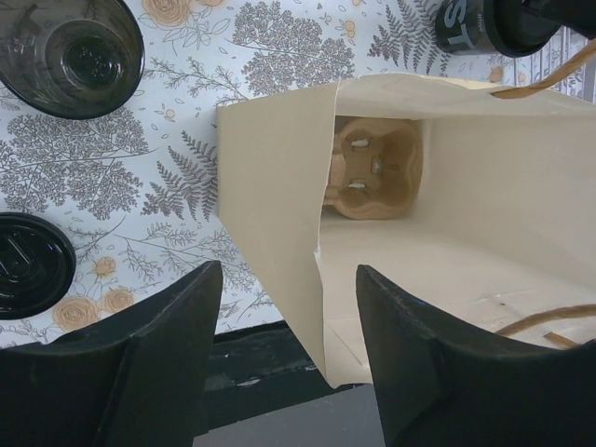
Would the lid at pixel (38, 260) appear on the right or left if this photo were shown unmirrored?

left

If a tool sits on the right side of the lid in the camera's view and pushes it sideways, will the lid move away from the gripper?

yes

